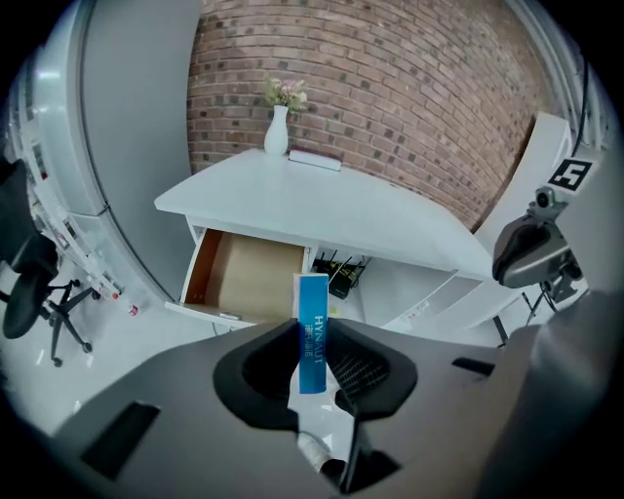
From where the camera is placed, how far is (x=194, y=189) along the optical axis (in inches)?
10.81

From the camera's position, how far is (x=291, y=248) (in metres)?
0.507

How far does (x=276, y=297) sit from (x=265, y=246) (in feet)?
0.585

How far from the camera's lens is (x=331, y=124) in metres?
0.603

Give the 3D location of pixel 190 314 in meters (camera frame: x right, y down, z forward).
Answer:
(-0.274, 0.147, 0.253)

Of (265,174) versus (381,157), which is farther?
(381,157)

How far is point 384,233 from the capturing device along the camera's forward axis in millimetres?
340

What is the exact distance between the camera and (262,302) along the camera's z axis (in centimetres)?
43.3

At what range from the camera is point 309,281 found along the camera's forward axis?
11.6cm

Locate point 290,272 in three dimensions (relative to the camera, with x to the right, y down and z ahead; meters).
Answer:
(-0.080, 0.081, 0.478)

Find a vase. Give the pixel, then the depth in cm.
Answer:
(277, 132), 54.3 cm

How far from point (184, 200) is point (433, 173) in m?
1.219

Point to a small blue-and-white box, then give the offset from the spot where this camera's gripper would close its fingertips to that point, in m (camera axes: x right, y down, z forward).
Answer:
(313,310), offset (-0.009, -0.003, 0.003)

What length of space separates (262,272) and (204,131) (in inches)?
33.93

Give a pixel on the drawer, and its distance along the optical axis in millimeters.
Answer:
(246,279), 446 millimeters

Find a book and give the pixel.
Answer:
[315,159]

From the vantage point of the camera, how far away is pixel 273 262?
18.89 inches

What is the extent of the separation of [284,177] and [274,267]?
0.949 feet

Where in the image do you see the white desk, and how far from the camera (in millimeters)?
(321, 211), 335 millimeters

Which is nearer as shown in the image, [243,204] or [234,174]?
[243,204]

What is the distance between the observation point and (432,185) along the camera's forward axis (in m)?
0.798
